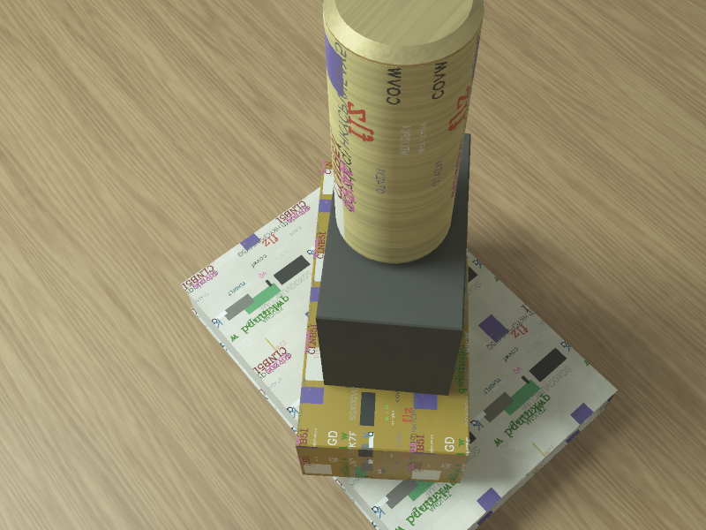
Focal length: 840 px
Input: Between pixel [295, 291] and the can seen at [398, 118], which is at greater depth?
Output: pixel [295, 291]
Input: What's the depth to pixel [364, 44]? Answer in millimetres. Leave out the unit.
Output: 263
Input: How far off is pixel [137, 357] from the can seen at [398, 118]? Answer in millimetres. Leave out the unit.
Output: 318
